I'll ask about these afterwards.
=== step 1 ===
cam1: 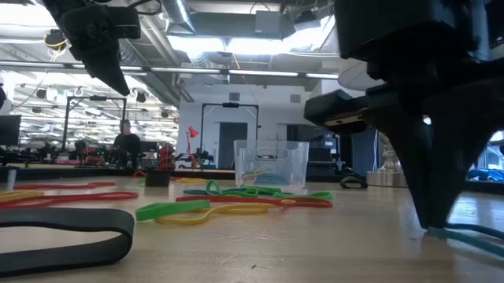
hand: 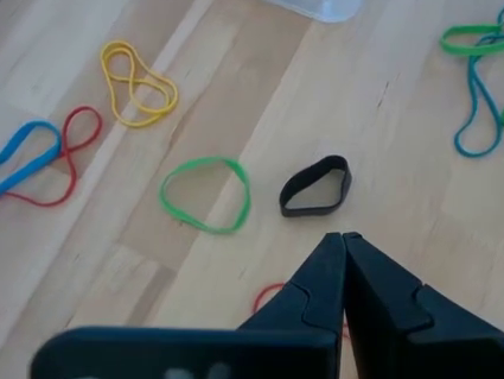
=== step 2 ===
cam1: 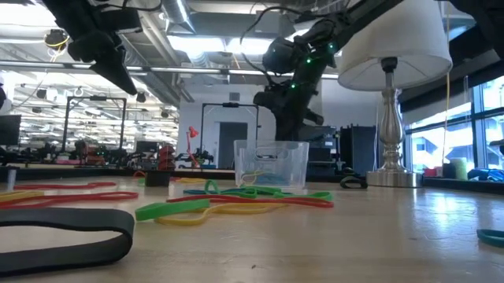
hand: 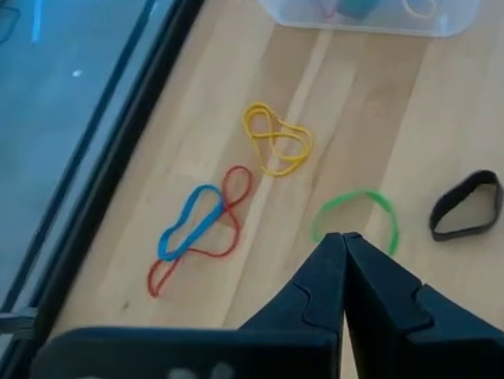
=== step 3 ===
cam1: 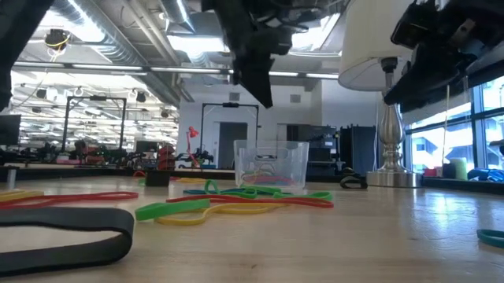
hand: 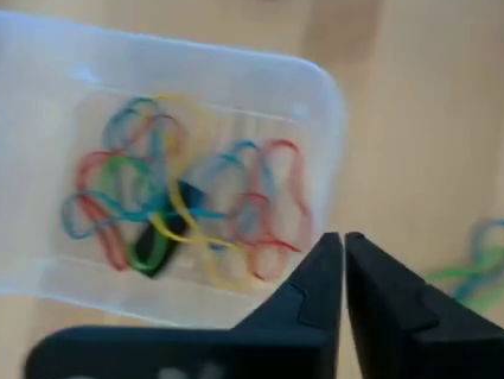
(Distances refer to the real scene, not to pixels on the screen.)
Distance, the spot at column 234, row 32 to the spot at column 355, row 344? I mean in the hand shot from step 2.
~13.6 inches
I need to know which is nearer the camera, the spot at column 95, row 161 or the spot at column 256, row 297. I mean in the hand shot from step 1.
The spot at column 256, row 297
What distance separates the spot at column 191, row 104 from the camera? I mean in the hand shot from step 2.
~14.7 inches
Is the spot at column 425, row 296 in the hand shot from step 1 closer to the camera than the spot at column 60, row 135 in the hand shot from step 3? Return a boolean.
True
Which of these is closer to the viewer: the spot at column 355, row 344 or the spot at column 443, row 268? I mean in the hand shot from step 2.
The spot at column 355, row 344
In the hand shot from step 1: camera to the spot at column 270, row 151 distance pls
~10.6 inches
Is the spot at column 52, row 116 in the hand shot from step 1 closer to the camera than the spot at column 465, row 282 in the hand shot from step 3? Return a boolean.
False
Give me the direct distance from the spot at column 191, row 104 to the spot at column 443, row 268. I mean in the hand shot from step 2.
~10.3 inches
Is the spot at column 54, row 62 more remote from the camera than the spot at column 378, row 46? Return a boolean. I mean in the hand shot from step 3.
True
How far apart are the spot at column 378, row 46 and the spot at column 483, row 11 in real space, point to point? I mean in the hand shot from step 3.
~2.9 inches
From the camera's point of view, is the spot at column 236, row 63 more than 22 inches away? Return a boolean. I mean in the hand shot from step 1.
False
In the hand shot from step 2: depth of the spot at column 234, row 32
~14.8 inches
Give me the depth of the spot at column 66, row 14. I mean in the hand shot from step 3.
~11.2 inches
